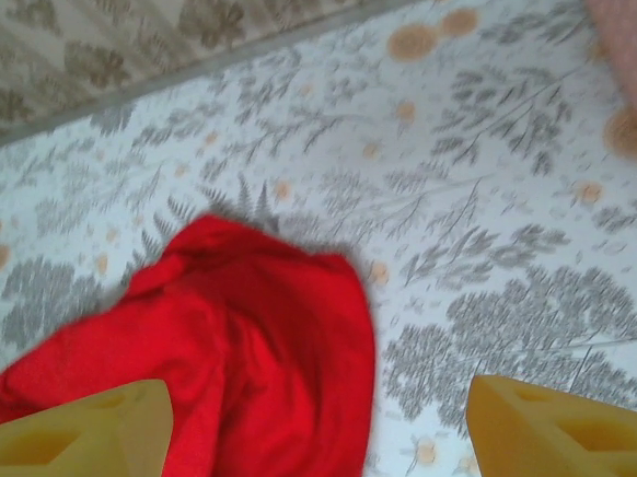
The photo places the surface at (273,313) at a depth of 274 mm.
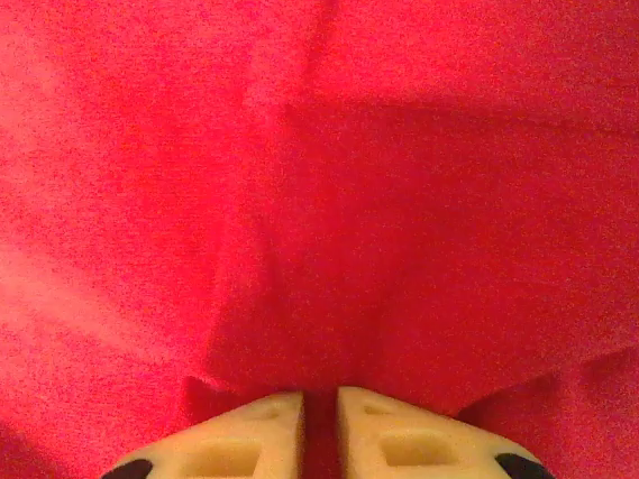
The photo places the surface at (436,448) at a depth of 71 mm.
